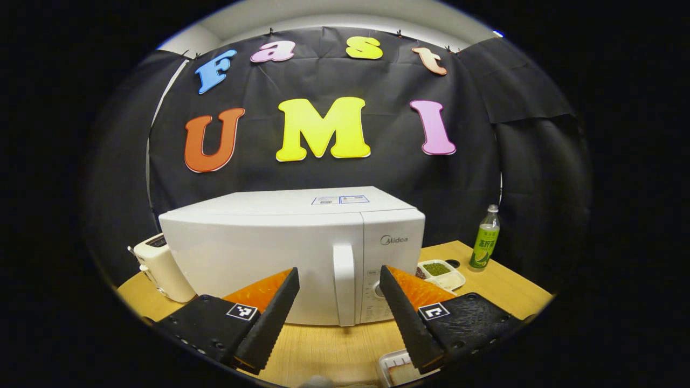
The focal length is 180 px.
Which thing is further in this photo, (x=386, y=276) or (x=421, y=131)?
(x=421, y=131)

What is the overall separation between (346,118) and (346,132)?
2.65 inches

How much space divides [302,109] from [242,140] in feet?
0.835

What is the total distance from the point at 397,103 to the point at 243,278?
77.5 centimetres

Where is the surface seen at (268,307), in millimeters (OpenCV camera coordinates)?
(-45, 76, 75)

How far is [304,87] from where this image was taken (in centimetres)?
53.2

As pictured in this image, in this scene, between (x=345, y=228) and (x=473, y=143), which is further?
(x=473, y=143)

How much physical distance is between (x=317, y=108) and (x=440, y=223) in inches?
27.76

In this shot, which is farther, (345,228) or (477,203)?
(477,203)

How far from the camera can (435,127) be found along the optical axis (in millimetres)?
596

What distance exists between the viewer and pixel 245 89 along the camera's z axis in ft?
1.604

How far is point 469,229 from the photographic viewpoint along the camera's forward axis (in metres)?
0.623

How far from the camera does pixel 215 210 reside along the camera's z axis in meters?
0.190

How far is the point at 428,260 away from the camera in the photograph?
0.408 m

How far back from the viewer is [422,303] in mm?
78

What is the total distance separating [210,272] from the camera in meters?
0.165

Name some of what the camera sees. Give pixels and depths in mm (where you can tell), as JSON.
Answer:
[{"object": "toaster", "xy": [159, 267]}, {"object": "green bottle", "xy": [485, 237], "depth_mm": 283}, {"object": "closed microwave", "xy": [291, 247], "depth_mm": 163}, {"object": "table", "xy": [334, 350]}, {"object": "small white tray", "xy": [396, 369]}, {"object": "vertical door handle", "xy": [343, 283], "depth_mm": 155}]

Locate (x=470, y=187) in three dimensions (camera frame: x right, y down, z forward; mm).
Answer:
(547, -43, 591)
